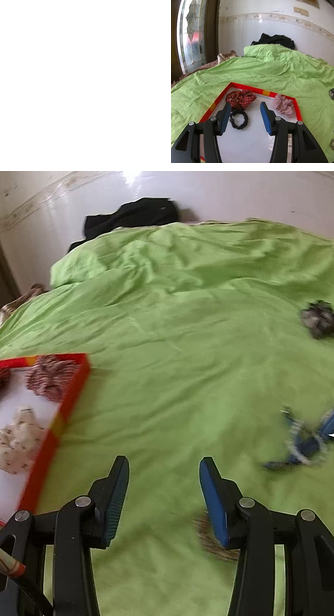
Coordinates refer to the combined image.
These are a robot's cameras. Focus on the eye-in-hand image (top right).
Looking through the camera, the red-and-white checked scrunchie at pixel 282,105 is about 9 in away.
Checking the spot at 216,47 against the dark red dotted scrunchie at pixel 241,98, the farther from the camera turns out to be the spot at 216,47.
The distance from the camera to the spot at 233,33 is 34 in.
The depth at the spot at 217,32 is 33 in.
